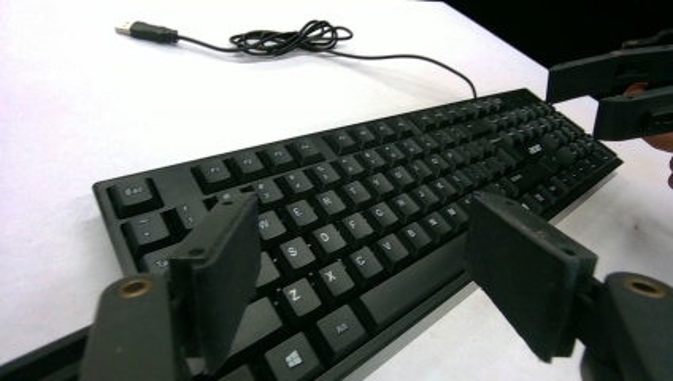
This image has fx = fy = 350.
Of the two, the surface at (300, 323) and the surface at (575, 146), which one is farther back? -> The surface at (575, 146)
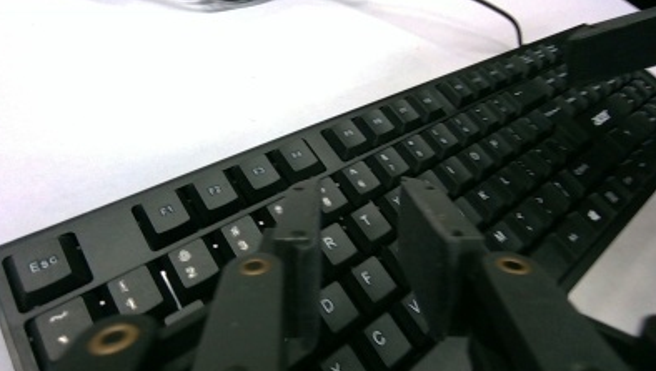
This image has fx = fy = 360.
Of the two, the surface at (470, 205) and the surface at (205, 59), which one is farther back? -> The surface at (205, 59)
